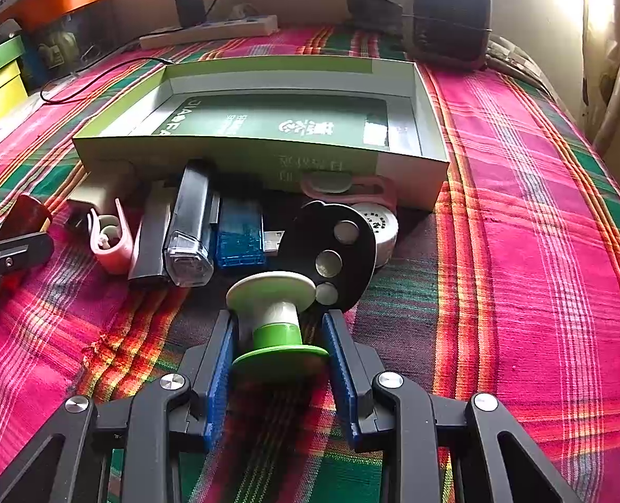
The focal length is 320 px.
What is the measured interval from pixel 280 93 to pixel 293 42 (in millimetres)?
216

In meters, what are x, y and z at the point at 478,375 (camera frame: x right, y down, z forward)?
(0.071, 0.052, 0.115)

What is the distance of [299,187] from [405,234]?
0.063m

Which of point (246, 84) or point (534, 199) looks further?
point (246, 84)

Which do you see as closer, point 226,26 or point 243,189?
point 243,189

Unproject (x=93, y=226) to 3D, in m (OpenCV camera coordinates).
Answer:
(-0.118, -0.013, 0.148)

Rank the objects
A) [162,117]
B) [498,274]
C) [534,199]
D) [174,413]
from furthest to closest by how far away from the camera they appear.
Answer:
[162,117], [534,199], [498,274], [174,413]

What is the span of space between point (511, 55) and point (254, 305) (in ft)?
1.772

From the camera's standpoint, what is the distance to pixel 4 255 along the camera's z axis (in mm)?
112

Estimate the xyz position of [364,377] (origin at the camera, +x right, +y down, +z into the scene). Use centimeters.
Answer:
(1.5, 3.3, 8.0)

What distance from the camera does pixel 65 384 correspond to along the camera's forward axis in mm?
106

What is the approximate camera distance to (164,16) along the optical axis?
503 mm

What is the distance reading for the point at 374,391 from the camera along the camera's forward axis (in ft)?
0.253

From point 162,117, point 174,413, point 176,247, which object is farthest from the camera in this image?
point 162,117

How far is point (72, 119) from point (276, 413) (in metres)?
0.391

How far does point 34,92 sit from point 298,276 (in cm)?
70.6

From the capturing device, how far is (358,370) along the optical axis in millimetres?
83

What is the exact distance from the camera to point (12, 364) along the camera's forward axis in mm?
107

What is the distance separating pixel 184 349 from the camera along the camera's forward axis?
125 millimetres

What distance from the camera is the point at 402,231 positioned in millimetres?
165

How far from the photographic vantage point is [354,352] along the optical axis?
9.1 cm

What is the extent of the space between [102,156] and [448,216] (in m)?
0.224

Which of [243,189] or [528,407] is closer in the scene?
[528,407]
